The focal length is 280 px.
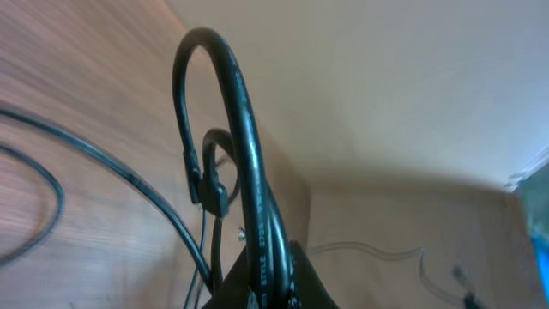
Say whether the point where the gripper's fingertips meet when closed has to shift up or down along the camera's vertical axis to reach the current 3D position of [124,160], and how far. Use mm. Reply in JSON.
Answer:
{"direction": "up", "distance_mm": 26}

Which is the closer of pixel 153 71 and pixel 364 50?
pixel 153 71

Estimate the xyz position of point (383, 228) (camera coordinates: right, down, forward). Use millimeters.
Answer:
(439, 298, 1128)

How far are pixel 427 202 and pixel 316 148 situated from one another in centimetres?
57.1

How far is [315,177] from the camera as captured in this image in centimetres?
113.3

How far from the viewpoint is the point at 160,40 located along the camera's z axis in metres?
0.440

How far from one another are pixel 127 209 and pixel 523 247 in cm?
121.6

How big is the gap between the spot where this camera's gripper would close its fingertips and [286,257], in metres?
0.026

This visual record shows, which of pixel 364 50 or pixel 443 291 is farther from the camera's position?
pixel 443 291

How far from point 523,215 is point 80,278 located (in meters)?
1.287

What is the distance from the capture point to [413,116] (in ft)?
2.227

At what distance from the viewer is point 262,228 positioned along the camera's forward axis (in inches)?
2.66

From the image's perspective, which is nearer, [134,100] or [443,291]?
[134,100]

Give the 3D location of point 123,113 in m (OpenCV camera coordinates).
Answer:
(-0.204, -0.056, 0.374)

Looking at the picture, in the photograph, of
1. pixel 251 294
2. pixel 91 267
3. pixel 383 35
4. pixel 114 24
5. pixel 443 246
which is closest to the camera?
pixel 251 294

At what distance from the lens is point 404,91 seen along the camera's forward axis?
598mm

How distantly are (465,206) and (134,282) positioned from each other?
1149 millimetres

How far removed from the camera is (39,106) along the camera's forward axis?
282mm

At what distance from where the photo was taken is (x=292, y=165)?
1.021 meters

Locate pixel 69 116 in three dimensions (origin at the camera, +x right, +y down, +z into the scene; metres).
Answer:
(-0.231, -0.044, 0.310)

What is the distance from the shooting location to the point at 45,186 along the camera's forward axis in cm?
28.6

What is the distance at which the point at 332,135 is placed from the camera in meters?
0.807

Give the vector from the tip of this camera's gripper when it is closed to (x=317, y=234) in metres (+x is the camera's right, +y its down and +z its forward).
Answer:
(0.186, 0.309, 1.108)

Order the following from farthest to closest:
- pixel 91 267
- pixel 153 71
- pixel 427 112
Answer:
pixel 427 112 → pixel 153 71 → pixel 91 267

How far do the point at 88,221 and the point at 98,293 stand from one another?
9.0cm

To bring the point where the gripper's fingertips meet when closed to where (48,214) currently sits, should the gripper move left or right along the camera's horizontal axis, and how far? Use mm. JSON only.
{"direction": "left", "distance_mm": 236}

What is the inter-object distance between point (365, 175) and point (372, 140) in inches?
11.15
